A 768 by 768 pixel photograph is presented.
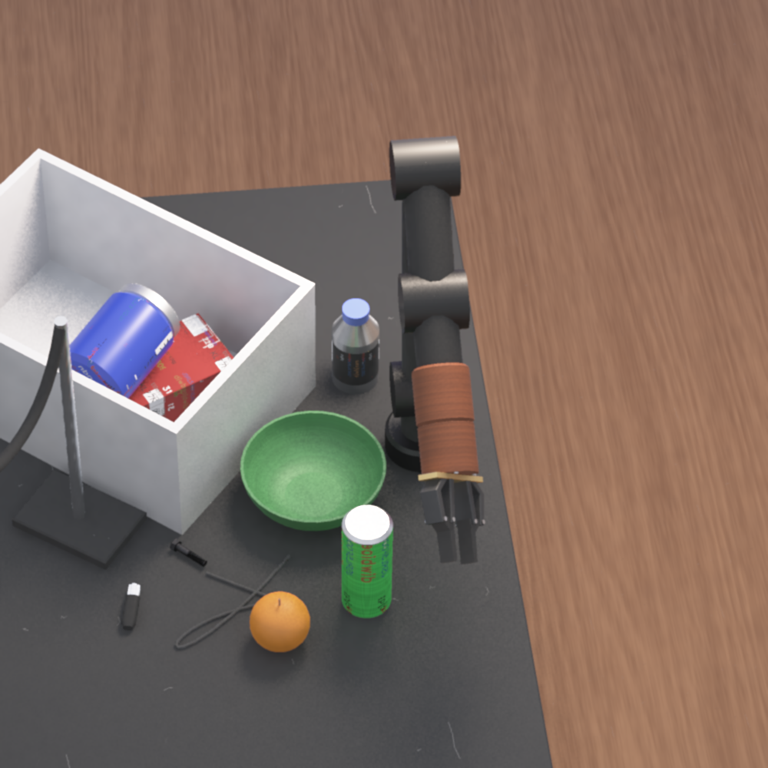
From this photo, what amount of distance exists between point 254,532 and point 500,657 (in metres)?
0.31

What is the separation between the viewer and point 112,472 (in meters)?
3.38

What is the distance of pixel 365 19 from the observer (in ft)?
16.28

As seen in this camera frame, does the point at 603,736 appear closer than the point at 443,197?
No

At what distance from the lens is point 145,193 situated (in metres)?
4.70

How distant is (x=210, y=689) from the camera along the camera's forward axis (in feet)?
10.65

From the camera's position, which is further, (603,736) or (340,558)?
(603,736)

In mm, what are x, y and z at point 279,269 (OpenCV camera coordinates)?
(-115, -126, 3415)

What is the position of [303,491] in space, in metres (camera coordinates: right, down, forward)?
(-0.088, 0.119, 3.421)

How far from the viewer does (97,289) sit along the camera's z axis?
362.0 cm

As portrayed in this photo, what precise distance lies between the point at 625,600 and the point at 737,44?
1.14 metres

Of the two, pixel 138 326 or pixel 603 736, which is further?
pixel 603 736

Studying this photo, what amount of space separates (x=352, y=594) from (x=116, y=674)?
262 mm

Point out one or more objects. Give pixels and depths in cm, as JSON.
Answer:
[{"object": "can", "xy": [366, 561], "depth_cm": 323.3}, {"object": "jar", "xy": [125, 339], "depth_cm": 337.0}]

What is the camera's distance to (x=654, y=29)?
16.260 feet

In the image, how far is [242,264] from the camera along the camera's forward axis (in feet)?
11.28

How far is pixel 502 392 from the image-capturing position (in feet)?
14.57

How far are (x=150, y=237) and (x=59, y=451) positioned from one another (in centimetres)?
27.1
